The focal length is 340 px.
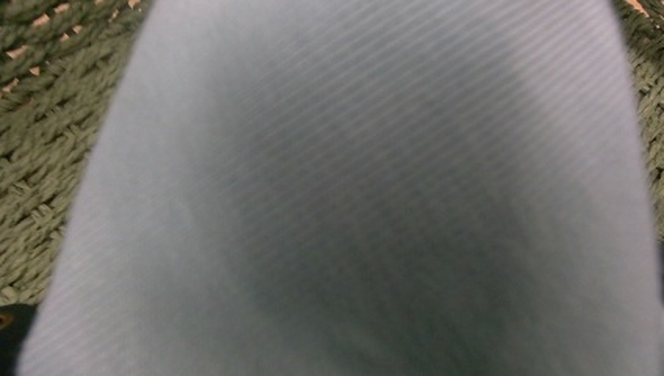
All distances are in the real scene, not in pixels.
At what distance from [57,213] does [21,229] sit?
0.013m

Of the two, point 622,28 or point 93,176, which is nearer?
point 93,176

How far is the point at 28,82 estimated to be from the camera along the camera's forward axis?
0.420 ft

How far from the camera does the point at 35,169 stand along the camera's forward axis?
12.1cm

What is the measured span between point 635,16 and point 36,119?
0.251 meters

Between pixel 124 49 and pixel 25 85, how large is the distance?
0.037 metres

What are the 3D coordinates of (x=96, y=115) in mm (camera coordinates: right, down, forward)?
(-89, -27, 128)

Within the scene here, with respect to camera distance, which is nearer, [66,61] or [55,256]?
[55,256]

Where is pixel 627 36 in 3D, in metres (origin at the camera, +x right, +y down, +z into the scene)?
(0.130, -0.066, 0.148)

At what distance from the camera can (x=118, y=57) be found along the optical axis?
0.134 meters

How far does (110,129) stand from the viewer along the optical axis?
112 mm

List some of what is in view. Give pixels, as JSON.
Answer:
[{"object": "striped cloth", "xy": [368, 195]}]

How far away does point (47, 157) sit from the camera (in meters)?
0.122

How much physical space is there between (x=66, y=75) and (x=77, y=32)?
17 mm

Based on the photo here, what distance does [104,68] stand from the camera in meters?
0.133

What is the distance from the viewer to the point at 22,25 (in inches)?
4.50

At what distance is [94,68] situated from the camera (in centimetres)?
13.3

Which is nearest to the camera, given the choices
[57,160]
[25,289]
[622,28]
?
[25,289]
